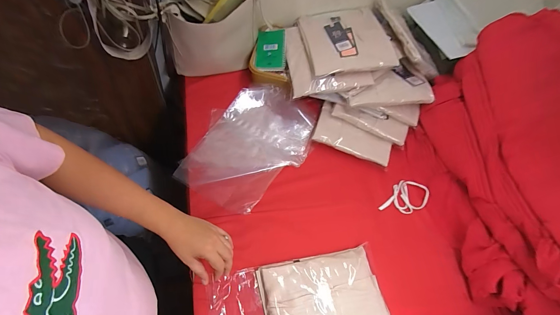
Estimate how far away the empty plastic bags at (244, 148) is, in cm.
70.5
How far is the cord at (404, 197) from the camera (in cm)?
68.6
